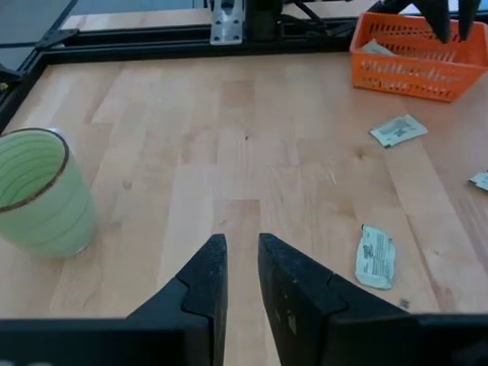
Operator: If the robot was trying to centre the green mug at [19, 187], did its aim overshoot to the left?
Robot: no
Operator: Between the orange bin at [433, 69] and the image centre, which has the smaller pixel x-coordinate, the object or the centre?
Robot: the centre
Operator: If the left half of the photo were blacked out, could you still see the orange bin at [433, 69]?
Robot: yes
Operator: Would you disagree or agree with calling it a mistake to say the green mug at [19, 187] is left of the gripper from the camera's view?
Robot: disagree
